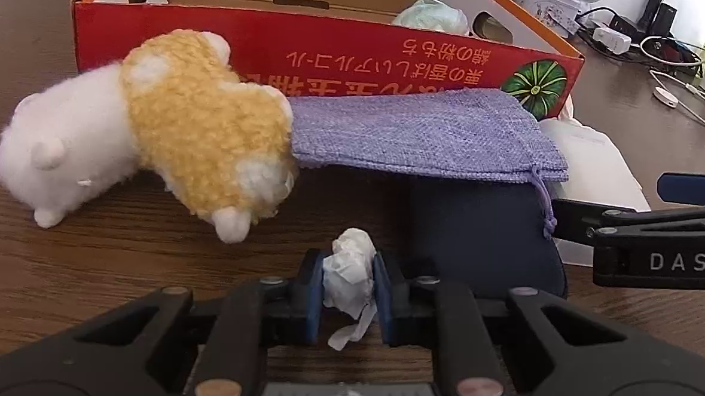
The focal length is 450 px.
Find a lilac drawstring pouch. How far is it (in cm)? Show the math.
Pixel: (472, 132)
Endpoints: (297, 97), (567, 175)
Apparent size = √((567 - 297)² + (175 - 97)²) = 281 px
Real size ≈ 14.6 cm
Depth = focal length × real size / apparent size = 450 × 14.6 / 281 = 23.4 cm
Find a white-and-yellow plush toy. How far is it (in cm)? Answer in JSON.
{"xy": [169, 110], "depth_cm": 16.0}
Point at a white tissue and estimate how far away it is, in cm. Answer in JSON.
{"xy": [348, 269], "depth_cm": 12.9}
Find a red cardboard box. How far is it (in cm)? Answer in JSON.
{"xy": [335, 21], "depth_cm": 22.4}
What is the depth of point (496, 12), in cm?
38.2
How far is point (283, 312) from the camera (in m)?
0.09
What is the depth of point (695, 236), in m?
0.11
